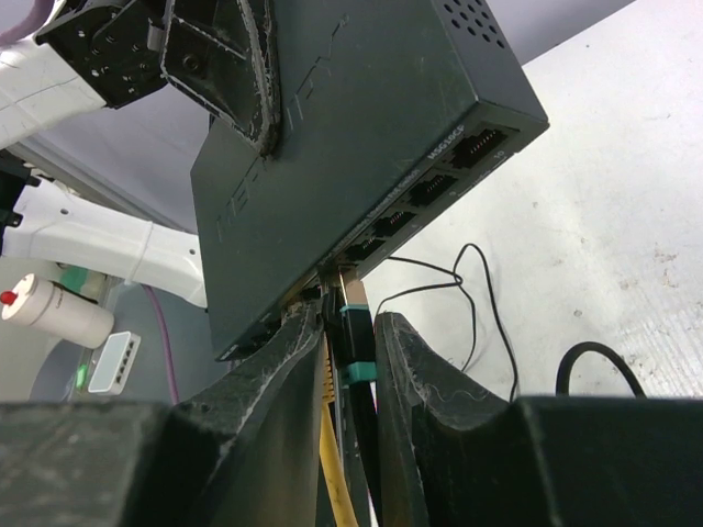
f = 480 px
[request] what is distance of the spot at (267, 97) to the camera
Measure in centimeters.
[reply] 15.4 centimeters from the camera.
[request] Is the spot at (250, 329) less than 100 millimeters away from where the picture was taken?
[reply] No
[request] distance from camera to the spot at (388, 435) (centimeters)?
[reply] I'd estimate 10.8 centimeters.
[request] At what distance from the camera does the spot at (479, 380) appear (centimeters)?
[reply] Depth: 45.4 centimeters.
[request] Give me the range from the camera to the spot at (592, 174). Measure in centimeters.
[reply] About 49.0 centimeters.
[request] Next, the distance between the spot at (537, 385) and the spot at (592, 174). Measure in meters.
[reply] Around 0.230 meters.
